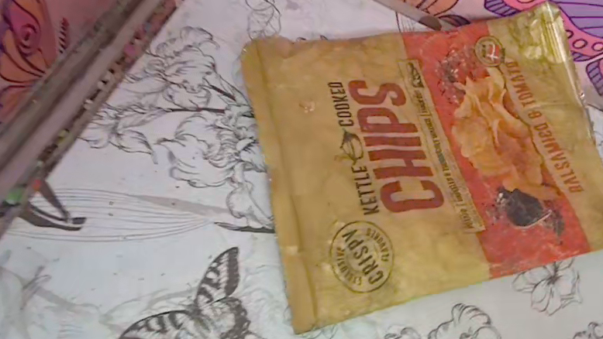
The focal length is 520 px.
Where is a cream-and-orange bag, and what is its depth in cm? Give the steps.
Location: (435, 169)
Opposite edges: (397, 33), (466, 284)
Span in pixels = √((466 − 397)² + (284 − 33)²) = 260 px
True span ≈ 21.1 cm
Depth = focal length × true span ÷ span in pixels = 520 × 21.1 ÷ 260 = 42.2 cm
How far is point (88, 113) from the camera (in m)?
0.41
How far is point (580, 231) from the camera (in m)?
0.40
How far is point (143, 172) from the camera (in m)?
0.38
